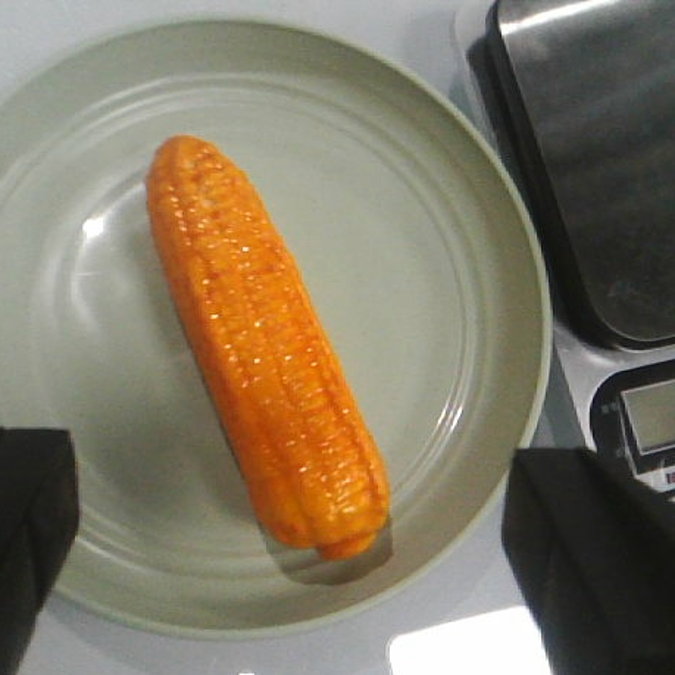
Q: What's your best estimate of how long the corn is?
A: 5 inches
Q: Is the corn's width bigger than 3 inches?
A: no
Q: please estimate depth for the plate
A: 9 inches
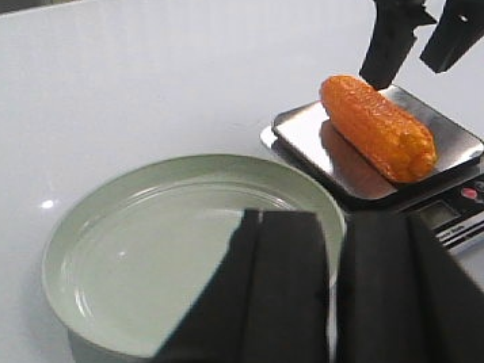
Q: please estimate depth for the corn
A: 19 inches
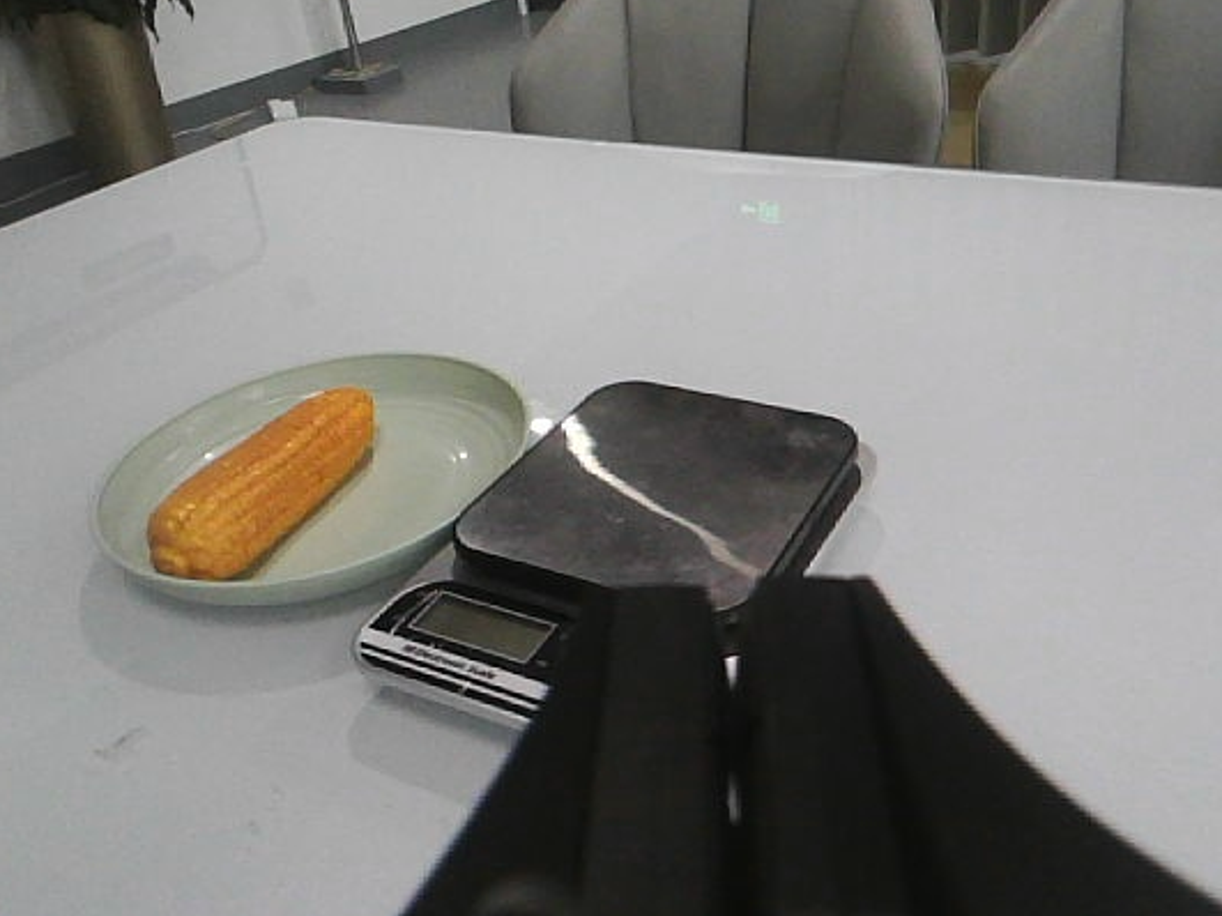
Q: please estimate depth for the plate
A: 23 inches
